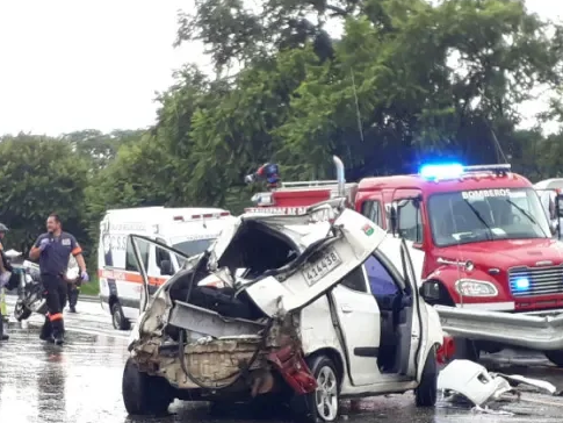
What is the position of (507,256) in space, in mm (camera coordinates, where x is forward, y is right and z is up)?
(17247, 2751, -544)

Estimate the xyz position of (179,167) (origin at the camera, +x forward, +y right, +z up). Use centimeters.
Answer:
(4558, -330, 141)

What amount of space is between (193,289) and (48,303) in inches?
315

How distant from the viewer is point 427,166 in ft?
60.9

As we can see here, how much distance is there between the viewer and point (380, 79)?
38.6 m

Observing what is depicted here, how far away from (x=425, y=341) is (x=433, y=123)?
2647 cm

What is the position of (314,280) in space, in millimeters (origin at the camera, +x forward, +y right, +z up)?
(10966, 252, -537)

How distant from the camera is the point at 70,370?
610 inches

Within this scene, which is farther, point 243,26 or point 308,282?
point 243,26

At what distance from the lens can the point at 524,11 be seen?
129 feet

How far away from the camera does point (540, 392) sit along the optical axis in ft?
47.4

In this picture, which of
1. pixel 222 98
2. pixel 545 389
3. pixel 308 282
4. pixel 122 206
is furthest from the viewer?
pixel 122 206

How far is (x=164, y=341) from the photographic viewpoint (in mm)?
11347

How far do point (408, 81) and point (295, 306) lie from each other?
93.2ft

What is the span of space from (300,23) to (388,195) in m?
28.2

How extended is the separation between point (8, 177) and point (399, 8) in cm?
2593

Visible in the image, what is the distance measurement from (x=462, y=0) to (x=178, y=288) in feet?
95.1

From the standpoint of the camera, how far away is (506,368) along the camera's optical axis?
17.2 m

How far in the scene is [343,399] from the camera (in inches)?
473

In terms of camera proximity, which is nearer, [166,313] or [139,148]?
[166,313]

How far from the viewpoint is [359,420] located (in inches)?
457

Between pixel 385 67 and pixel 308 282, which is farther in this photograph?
pixel 385 67

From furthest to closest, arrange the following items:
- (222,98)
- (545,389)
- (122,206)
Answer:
(122,206), (222,98), (545,389)
